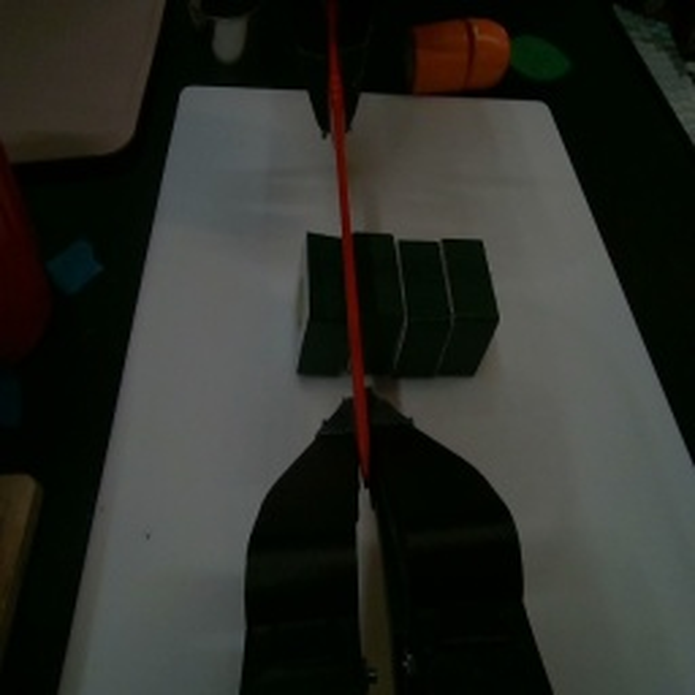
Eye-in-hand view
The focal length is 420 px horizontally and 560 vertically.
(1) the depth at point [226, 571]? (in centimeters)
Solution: It's roughly 13.9 centimeters from the lens.
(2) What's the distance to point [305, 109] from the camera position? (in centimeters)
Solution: Depth: 24.7 centimeters.
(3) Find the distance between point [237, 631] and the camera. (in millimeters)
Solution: It's about 133 millimeters away.
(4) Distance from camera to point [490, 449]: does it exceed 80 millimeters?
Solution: yes
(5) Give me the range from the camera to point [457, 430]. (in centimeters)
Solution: Point [457, 430] sits about 17.3 centimeters away.
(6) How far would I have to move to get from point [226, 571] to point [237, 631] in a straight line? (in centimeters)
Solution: It comes to 1.5 centimeters.
